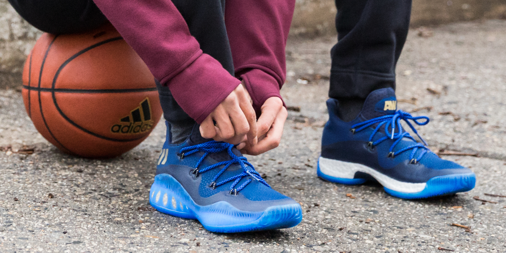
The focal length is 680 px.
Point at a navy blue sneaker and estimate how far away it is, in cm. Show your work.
Position in the image: (387, 151)
Opposite edges: (324, 126), (473, 186)
Apparent span = √((473 - 324)² + (186 - 126)²) = 161 px
Physical span ≈ 27.9 cm
Distance from the camera = focal length × physical span / apparent span = 680 × 27.9 / 161 = 117.8 cm
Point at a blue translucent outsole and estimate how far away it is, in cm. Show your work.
Position in the image: (428, 190)
Opposite edges: (317, 175), (474, 185)
Apparent span = √((474 - 317)² + (185 - 175)²) = 157 px
Physical span ≈ 25.5 cm
Distance from the camera = focal length × physical span / apparent span = 680 × 25.5 / 157 = 110.4 cm
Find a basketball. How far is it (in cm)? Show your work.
Position in the image: (90, 93)
Opposite edges: (29, 54), (149, 132)
Apparent span = √((149 - 29)² + (132 - 54)²) = 143 px
Physical span ≈ 25.8 cm
Distance from the camera = focal length × physical span / apparent span = 680 × 25.8 / 143 = 122.7 cm
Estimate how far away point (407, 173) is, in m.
1.139
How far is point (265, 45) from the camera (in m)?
1.074
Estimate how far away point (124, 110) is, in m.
1.212
